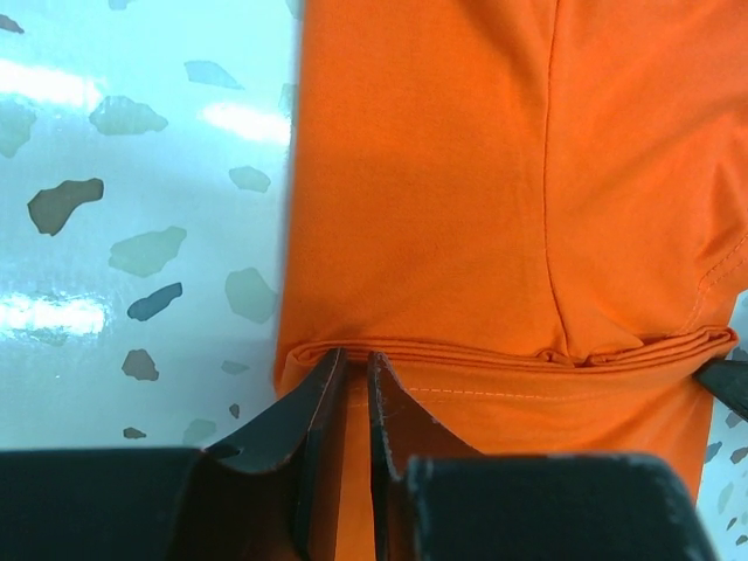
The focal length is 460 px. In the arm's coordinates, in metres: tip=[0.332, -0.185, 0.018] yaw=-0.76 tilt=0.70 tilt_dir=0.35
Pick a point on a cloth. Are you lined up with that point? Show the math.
Cloth: pixel (520, 216)
Spot straight below the gripper: (349, 352)
Error right in the image ≈ 0.063 m
Error up in the image ≈ 0.045 m
Image right, in the arm's axes = (cos(yaw), sin(yaw)) = (cos(-0.76), sin(-0.76)) = (0.725, -0.689)
Image up, in the arm's axes = (-sin(yaw), cos(yaw)) = (0.689, 0.725)
Move = error right × image right + error up × image up = 0.063 × (0.725, -0.689) + 0.045 × (0.689, 0.725) = (0.077, -0.011) m
Target = tip + move = (0.332, -0.185) + (0.077, -0.011) = (0.409, -0.196) m
Distance to move = √(0.077² + (-0.011)²) = 0.078 m
Lined up (within 0.02 m)? 0.078 ≥ 0.02, so no
